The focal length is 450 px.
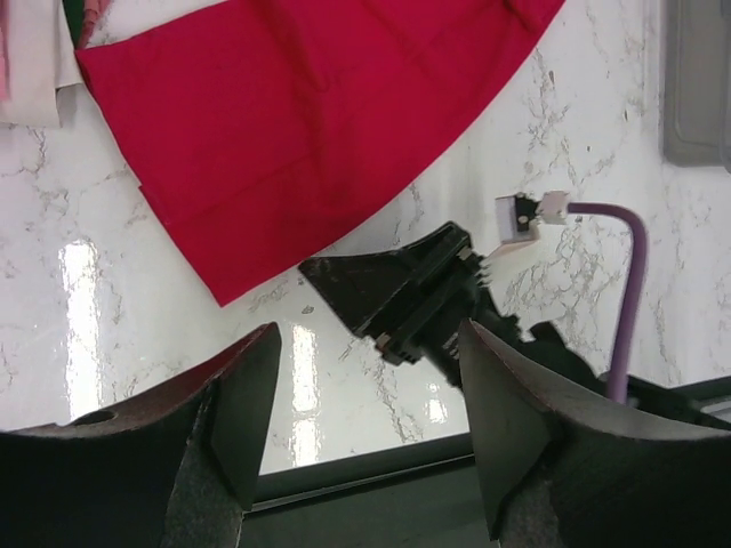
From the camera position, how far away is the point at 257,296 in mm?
367

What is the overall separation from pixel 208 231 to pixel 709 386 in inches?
29.08

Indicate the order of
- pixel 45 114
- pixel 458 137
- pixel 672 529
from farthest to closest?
pixel 458 137
pixel 45 114
pixel 672 529

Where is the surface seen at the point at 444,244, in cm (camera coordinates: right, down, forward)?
(4.7, -2.0, 29.2)

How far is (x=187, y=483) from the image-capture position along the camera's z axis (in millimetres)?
75

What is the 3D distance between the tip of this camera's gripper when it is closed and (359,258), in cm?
17.3

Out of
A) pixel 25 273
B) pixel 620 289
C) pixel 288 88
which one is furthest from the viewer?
pixel 620 289

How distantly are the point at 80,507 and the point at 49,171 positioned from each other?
0.323 meters

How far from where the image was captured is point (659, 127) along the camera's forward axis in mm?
574

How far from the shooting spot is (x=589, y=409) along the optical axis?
0.077m

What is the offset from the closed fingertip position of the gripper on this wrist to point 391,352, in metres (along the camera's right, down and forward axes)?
(0.014, 0.032, 0.147)

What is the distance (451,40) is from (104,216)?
341mm

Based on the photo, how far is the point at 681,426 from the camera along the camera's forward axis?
0.228 feet

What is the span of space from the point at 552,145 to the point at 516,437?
1.556 feet

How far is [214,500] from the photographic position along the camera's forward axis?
0.288 ft

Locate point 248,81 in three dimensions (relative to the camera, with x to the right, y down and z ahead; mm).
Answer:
(-97, -152, 348)

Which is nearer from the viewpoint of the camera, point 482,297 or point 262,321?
point 482,297

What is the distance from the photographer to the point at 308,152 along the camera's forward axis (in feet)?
1.216

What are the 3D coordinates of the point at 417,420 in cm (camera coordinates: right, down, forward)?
(4.5, 14.3, 44.2)

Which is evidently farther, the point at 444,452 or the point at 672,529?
the point at 444,452

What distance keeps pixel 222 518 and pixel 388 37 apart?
1.327 feet

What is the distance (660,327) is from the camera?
601 millimetres

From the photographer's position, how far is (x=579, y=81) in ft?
1.667

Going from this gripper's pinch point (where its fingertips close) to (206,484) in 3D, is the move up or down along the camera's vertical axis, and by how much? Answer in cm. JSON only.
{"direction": "down", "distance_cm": 2.1}

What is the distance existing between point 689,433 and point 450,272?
0.239 metres

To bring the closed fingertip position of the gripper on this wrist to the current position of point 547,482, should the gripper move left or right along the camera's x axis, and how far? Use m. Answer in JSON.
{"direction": "right", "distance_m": 0.031}

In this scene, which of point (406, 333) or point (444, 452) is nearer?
point (406, 333)
